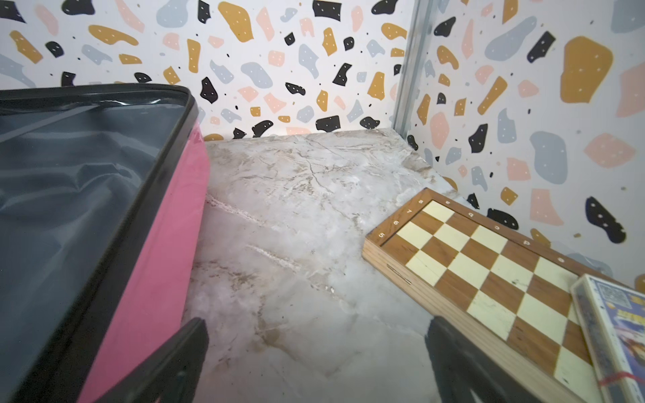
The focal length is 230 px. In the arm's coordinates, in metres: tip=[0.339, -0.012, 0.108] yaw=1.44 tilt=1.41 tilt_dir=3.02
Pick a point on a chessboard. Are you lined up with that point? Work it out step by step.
Chessboard: pixel (489, 275)
Spot straight below the gripper: below the image
Error right in the image ≈ 0.143 m
Error up in the image ≈ 0.074 m
Image right, in the arm's axes = (cos(yaw), sin(yaw)) = (cos(1.44), sin(1.44)) = (0.130, 0.991)
Image up, in the arm's axes = (-sin(yaw), cos(yaw)) = (-0.991, 0.130)
Move = error right × image right + error up × image up = 0.143 × (0.130, 0.991) + 0.074 × (-0.991, 0.130) = (-0.055, 0.151) m
Goal = tip + move = (0.339, -0.012) + (-0.055, 0.151) = (0.284, 0.139) m
Length of the move = √((-0.055)² + 0.151²) = 0.161 m
Lined up (within 0.02 m)? 0.161 ≥ 0.02, so no
